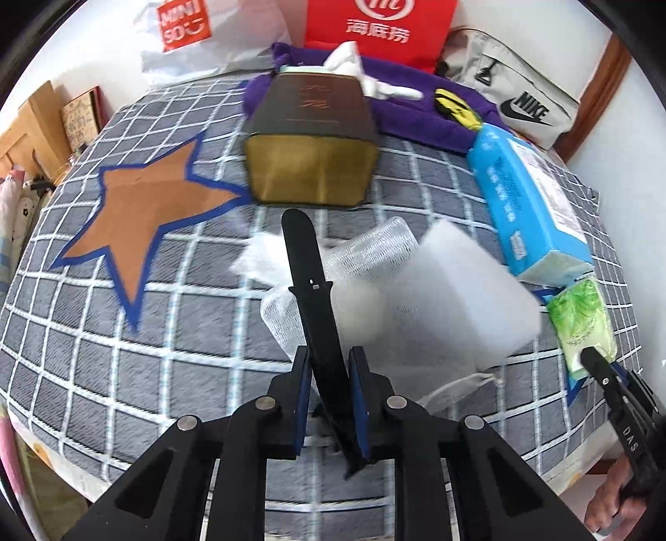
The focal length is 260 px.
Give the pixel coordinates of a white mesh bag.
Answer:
(375, 250)

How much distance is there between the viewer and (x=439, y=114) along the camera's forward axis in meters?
0.256

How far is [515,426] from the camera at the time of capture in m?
0.127

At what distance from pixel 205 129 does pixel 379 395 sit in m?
0.275

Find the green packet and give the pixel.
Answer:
[583,321]

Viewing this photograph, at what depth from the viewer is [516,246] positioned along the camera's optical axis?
0.167 meters

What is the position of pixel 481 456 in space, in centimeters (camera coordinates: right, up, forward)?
(4.2, -4.6, 5.0)

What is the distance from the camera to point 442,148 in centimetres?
23.1

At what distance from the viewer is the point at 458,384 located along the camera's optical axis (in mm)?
122

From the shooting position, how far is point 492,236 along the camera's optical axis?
0.190 metres

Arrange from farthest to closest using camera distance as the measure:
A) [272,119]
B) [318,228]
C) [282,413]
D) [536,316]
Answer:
[318,228], [272,119], [536,316], [282,413]

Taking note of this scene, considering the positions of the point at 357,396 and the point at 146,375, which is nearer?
the point at 357,396

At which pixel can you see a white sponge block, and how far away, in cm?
(462, 291), 11.4 cm

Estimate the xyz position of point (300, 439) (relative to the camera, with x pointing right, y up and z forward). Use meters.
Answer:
(-0.009, -0.047, 0.069)

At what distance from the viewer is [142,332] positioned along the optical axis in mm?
123

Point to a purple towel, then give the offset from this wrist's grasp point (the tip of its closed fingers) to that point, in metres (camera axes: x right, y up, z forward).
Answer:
(416,117), offset (0.087, 0.205, 0.070)

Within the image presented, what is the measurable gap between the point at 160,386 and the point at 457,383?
0.167 meters

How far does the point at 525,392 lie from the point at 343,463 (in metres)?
0.143

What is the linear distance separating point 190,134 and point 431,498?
0.308 m

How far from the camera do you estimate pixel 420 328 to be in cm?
12.7

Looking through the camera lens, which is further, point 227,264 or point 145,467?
point 227,264
